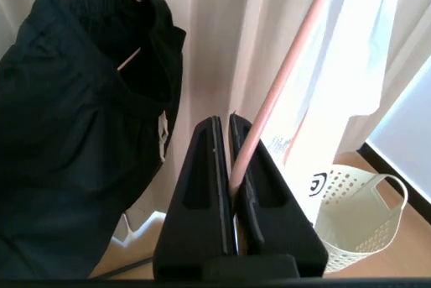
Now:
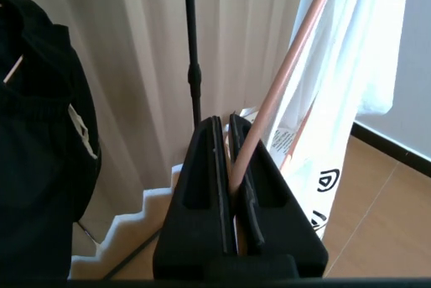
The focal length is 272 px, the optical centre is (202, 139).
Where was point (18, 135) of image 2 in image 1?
[113, 126]
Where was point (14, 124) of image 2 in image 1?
[114, 115]
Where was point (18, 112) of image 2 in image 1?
[121, 105]
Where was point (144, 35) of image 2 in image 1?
[248, 57]
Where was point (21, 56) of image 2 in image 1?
[138, 49]
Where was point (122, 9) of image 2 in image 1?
[237, 27]
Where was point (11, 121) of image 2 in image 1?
[112, 111]
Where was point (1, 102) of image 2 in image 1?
[111, 91]
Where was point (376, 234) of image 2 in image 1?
out of view
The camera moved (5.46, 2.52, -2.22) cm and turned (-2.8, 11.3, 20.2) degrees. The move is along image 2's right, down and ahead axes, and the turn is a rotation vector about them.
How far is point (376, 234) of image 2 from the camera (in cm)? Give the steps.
Match in image 1: out of view, so can't triangulate
Estimated depth ≈ 117.7 cm
